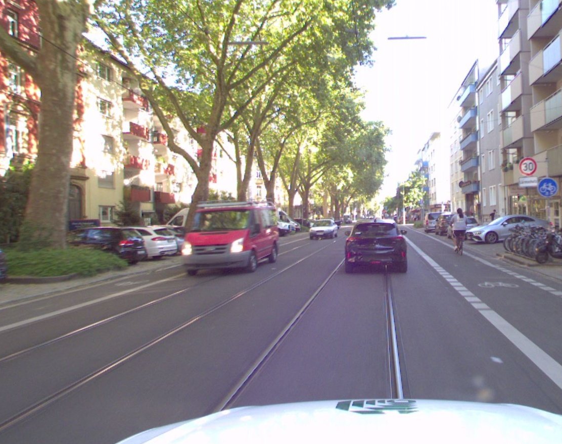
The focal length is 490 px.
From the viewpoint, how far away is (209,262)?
14.5m

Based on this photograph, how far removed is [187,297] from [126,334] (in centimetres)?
309

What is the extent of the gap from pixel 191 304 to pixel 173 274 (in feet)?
21.6

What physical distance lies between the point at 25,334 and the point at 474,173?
2220 inches

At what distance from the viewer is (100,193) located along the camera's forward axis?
40.5 meters

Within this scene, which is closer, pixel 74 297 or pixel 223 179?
pixel 74 297

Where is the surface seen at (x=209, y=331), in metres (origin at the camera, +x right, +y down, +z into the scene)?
(-0.91, 1.46, 7.00)

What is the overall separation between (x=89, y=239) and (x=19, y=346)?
13.1m

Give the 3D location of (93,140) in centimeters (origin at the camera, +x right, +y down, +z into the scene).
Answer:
(-1351, -604, 3962)

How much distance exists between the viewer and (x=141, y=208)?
153ft

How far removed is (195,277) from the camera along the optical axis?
45.4ft

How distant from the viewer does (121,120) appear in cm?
4361

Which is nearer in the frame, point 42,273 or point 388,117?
point 42,273

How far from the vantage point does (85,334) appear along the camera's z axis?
24.2 feet

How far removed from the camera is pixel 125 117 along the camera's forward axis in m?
46.7

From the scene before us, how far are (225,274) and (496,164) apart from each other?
34.6 m

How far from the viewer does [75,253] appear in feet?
54.6

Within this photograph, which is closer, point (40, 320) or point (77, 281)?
point (40, 320)

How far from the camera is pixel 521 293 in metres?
9.03

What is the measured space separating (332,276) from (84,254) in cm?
826

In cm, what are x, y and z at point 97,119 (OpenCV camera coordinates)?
(-1345, -768, 4020)

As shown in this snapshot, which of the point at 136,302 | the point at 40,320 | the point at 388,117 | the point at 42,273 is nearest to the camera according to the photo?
the point at 40,320

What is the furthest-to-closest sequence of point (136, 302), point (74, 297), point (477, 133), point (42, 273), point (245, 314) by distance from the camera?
point (477, 133)
point (42, 273)
point (74, 297)
point (136, 302)
point (245, 314)
